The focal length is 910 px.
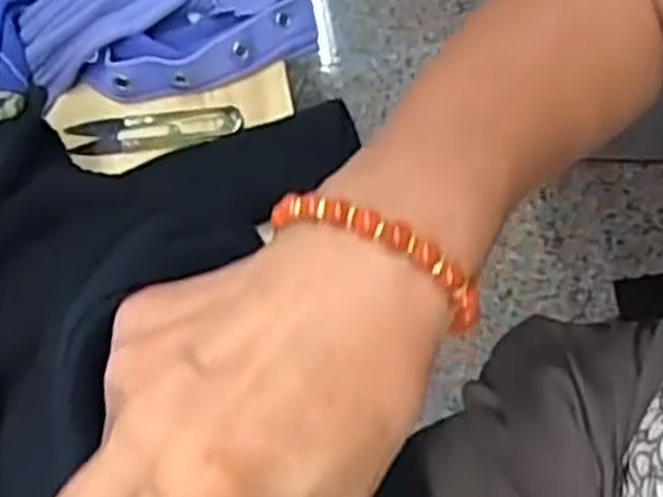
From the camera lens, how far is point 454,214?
25.8 centimetres

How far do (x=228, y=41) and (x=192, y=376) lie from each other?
0.309 meters

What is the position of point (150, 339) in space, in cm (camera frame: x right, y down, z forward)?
(-4.8, 2.4, 24.1)

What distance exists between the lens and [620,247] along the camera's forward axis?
3.896ft

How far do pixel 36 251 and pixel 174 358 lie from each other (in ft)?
0.384

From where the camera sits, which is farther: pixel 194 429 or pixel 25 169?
pixel 25 169

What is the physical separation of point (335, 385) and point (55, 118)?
0.347 m

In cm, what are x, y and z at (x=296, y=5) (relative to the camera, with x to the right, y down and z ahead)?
(-2.0, -13.9, 51.1)

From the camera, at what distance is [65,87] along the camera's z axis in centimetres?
51.5

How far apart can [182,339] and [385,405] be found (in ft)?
0.182

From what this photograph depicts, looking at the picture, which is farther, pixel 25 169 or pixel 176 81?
pixel 176 81

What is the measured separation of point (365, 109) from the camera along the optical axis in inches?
50.91

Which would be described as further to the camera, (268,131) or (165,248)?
(268,131)

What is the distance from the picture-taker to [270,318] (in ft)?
0.780

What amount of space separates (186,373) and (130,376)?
0.016 meters

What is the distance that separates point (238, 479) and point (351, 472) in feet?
0.114

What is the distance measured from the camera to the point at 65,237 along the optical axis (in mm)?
342

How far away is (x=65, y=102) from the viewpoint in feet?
1.708

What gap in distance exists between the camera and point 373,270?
246 millimetres

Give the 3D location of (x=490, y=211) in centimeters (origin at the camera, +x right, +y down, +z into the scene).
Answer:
(4.6, -1.1, 26.3)

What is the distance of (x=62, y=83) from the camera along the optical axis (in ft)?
1.682

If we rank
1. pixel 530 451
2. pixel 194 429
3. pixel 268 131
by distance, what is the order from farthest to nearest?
pixel 530 451 > pixel 268 131 > pixel 194 429

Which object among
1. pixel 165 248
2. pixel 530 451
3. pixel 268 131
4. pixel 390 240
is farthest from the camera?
pixel 530 451
